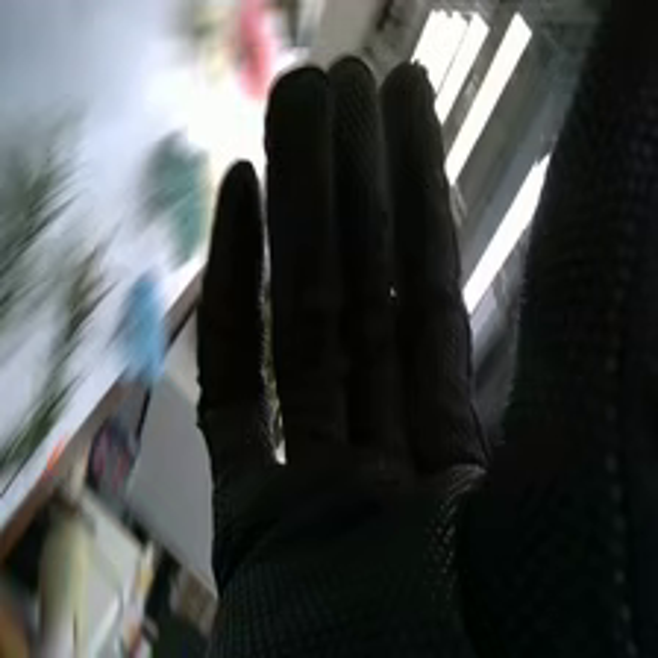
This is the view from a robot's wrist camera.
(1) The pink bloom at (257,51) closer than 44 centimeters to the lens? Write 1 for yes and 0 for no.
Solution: 1
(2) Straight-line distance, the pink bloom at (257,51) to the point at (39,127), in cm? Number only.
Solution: 15.6
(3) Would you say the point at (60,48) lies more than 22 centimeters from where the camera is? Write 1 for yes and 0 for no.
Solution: 0
